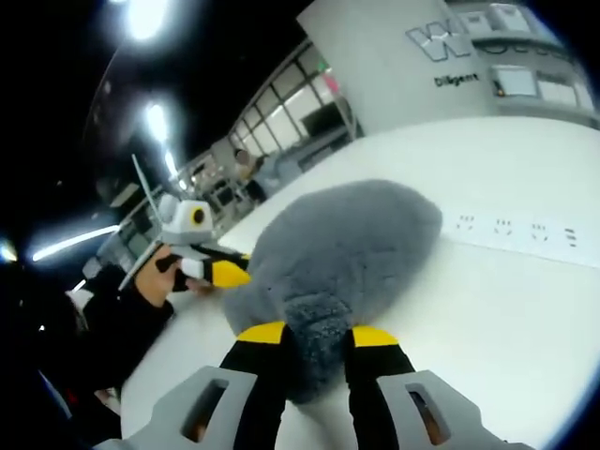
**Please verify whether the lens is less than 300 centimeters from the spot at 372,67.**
yes

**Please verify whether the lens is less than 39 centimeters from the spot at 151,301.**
yes

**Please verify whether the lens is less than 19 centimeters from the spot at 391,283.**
yes

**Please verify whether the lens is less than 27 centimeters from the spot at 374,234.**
yes

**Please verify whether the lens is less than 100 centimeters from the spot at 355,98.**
no

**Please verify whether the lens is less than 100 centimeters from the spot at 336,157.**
yes

